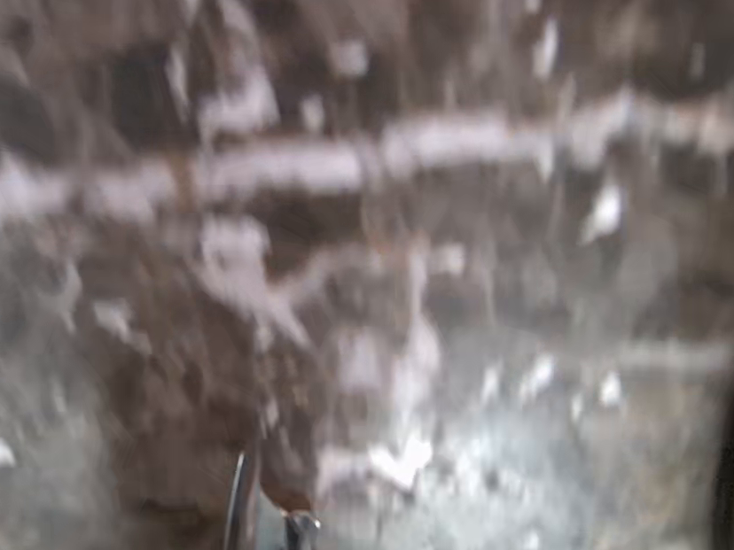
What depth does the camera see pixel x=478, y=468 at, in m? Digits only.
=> 0.103
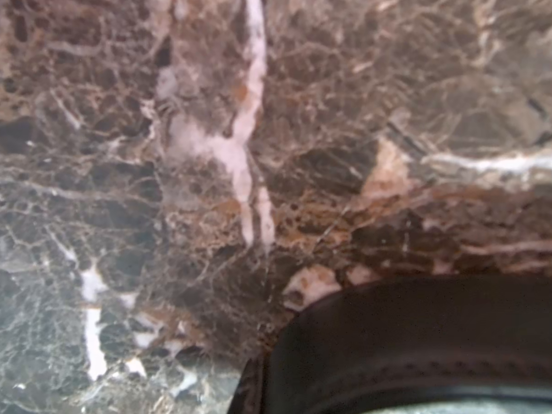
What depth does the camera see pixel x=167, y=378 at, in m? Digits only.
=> 0.100
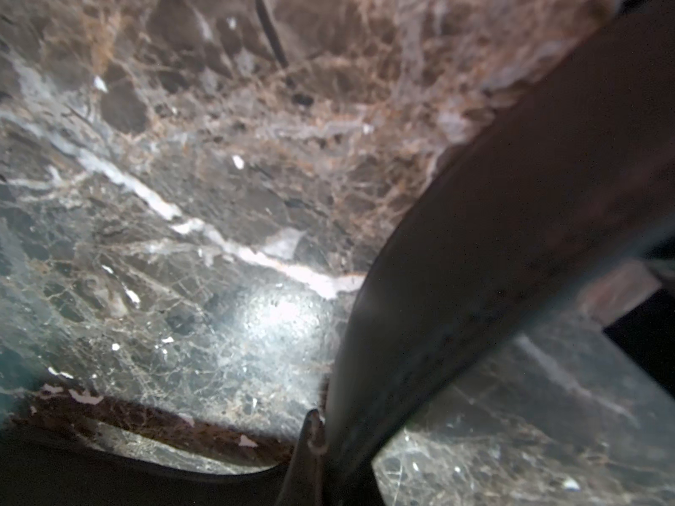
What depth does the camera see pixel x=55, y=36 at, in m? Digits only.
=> 0.078
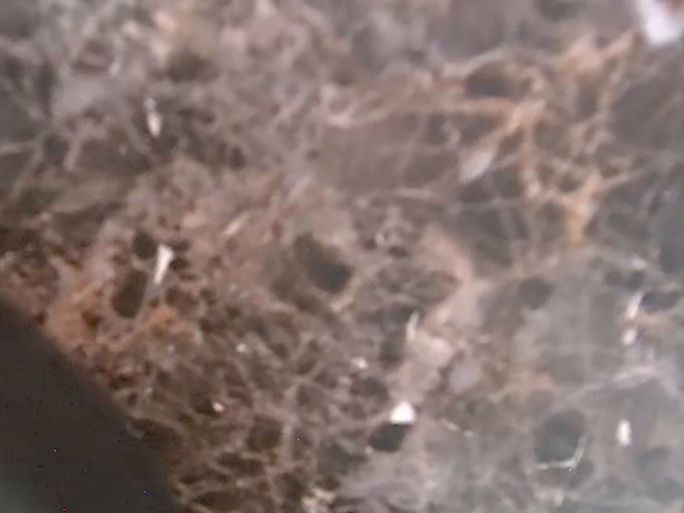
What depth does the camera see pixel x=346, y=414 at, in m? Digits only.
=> 0.083
